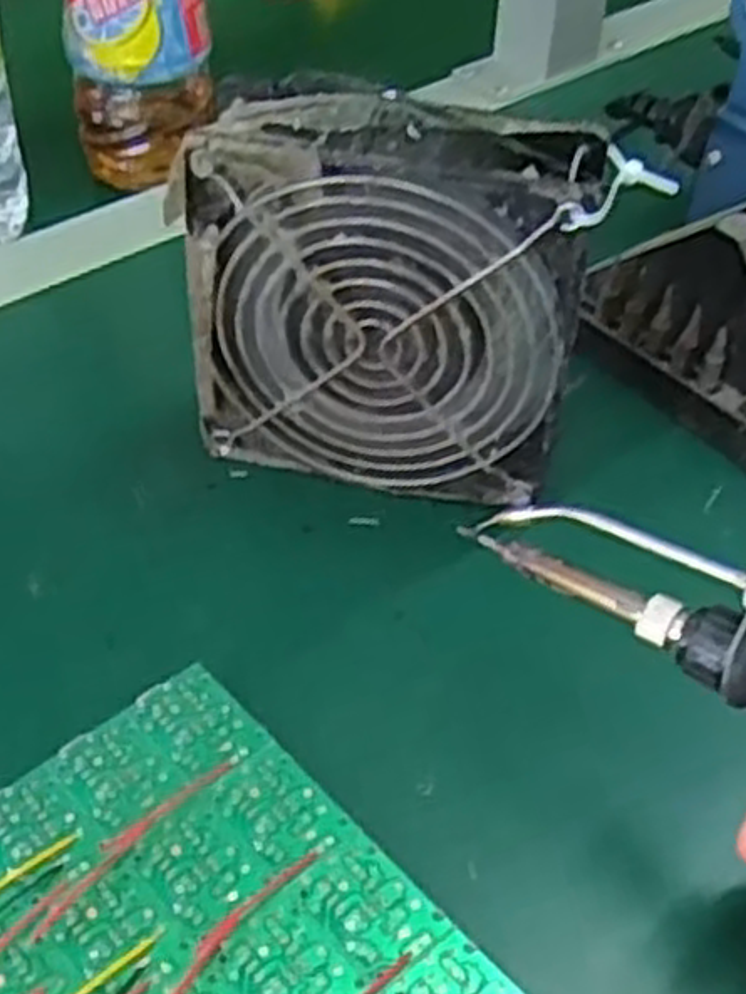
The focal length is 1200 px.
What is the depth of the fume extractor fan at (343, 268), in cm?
38.3
